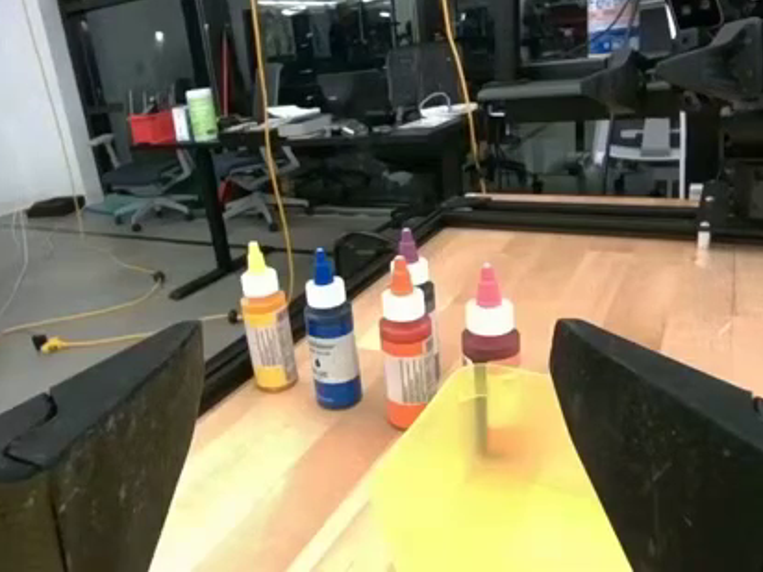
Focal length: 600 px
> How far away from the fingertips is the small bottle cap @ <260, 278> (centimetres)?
37
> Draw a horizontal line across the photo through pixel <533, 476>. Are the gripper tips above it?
yes
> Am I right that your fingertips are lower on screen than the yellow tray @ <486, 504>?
no
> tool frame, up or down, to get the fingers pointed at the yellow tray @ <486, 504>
down
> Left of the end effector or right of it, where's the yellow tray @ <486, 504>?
right
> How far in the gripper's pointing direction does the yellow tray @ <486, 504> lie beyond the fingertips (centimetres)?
18
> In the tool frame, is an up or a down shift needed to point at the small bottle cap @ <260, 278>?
down
